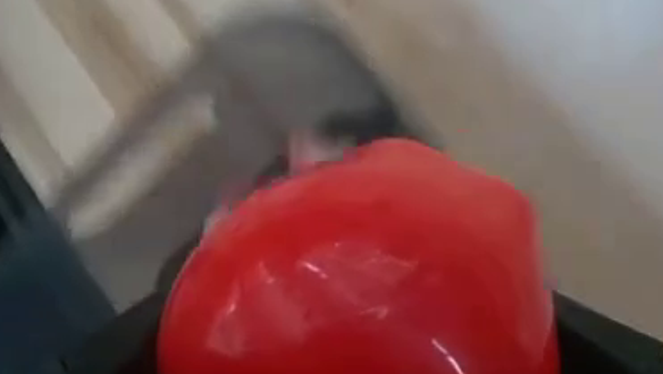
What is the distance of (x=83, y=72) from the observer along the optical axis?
9.56 inches

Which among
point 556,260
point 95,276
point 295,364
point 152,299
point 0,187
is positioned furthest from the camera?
point 0,187

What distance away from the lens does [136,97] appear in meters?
0.235

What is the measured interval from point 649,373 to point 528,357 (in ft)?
0.045

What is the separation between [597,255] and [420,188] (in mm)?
127

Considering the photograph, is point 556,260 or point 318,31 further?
point 318,31

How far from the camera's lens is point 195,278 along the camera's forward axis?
0.247 feet

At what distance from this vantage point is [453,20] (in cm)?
19.9

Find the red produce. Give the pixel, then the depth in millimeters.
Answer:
(361,330), 67 millimeters

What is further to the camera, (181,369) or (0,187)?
(0,187)

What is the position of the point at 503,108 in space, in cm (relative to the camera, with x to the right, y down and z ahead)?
(5.5, -2.6, 19.4)

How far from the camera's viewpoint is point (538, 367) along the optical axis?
7.2 centimetres

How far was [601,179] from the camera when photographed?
183 millimetres

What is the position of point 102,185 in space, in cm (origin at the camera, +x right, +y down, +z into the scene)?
(-9.7, -0.1, 23.7)

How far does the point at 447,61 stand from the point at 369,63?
2.7 cm

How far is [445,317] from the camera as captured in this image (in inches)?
2.66

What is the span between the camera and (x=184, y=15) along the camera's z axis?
229mm

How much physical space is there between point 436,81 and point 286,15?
2.42 inches
